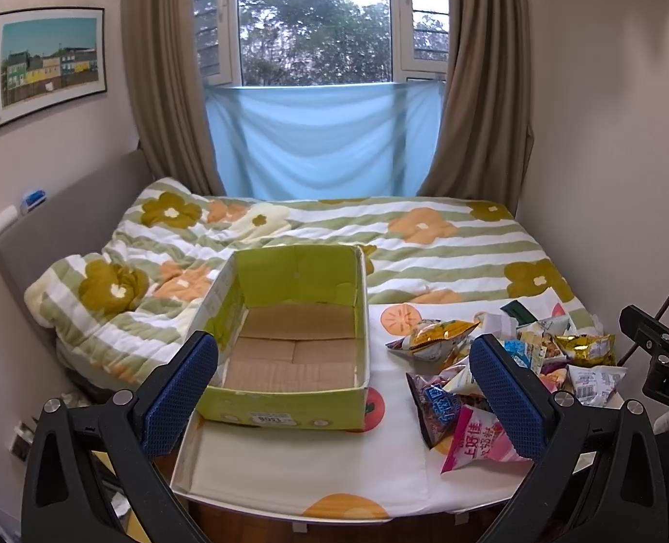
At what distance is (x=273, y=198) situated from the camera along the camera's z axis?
5.244 feet

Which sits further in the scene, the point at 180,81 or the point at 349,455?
the point at 180,81

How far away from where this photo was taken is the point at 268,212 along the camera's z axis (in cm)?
128.6

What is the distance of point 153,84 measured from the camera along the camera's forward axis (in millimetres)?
1143

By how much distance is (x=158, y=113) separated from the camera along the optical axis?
1215 millimetres

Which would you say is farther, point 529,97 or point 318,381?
point 529,97

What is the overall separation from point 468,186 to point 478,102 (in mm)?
463

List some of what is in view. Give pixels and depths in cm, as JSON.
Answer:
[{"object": "striped flower duvet", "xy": [393, 244], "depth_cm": 111.0}, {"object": "empty green cardboard box", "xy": [292, 336], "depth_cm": 52.9}, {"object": "white cloth-covered table", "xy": [296, 466], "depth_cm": 31.6}]

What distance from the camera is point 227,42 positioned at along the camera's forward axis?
1.22 meters

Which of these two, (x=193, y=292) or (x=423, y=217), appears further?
(x=423, y=217)

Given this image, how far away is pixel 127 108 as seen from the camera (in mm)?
1168

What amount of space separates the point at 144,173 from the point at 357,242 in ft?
3.87

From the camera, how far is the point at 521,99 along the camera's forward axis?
1075 millimetres

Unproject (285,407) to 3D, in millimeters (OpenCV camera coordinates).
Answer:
(-55, 154, 307)

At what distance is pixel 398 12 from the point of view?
1.08m

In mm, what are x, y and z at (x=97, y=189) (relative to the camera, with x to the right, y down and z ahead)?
(-1059, -340, 974)

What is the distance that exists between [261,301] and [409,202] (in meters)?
1.00

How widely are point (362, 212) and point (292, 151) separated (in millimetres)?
538
